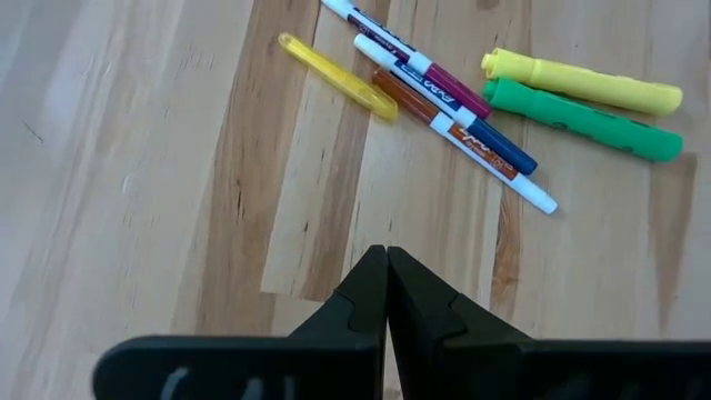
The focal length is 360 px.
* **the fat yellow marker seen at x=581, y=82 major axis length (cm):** 12.5
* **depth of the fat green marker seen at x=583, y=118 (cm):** 21.6
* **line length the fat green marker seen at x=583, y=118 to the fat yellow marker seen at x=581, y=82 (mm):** 23
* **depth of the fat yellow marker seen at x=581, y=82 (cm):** 22.0
